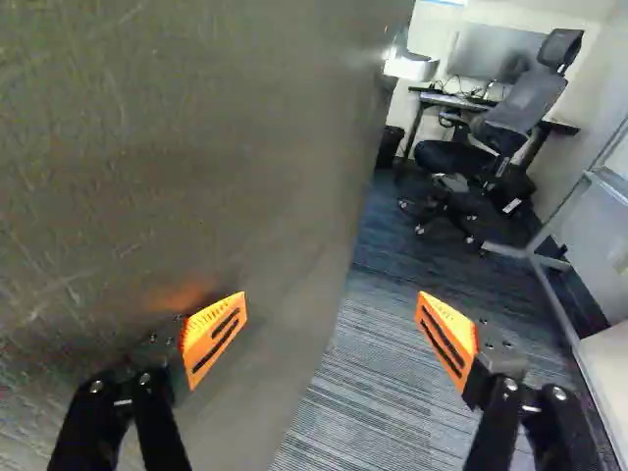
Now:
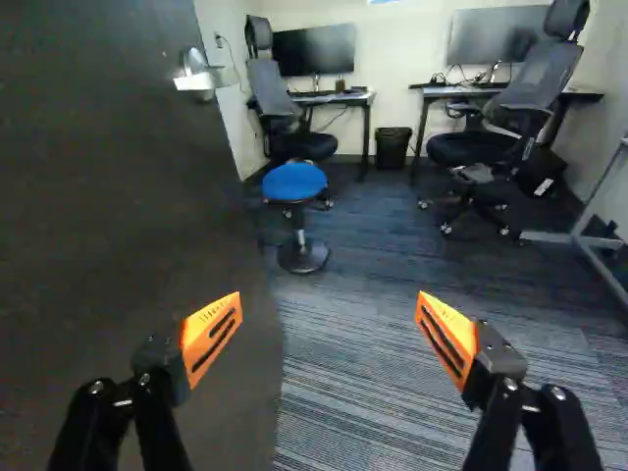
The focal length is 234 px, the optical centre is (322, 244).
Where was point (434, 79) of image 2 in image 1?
[432, 86]
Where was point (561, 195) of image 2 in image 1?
[525, 215]
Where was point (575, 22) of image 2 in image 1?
[565, 56]
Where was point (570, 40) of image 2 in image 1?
[558, 73]
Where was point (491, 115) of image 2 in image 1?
[476, 130]
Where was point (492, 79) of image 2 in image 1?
[485, 96]
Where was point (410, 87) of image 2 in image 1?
[410, 89]
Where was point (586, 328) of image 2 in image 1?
[523, 333]
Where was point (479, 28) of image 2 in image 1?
[482, 45]
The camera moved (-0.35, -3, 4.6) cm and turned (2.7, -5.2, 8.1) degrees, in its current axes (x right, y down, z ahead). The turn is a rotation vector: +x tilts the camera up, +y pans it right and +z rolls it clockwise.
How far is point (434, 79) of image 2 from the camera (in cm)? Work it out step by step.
In image 1: (432, 86)
Lens distortion: small
With the camera's turn undone = (432, 86) rotated by (-2.7, 5.2, -8.1) degrees = (432, 80)
Shift in x = 432 − 434 = -2 px, too small to triangulate
Estimated depth ≈ 219.4 cm
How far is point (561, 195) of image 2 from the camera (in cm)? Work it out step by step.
In image 1: (525, 215)
Lens distortion: small
With the camera's turn undone = (525, 215) rotated by (-2.7, 5.2, -8.1) degrees = (557, 192)
Shift in x = 557 − 561 = -4 px, too small to triangulate
Estimated depth ≈ 188.0 cm
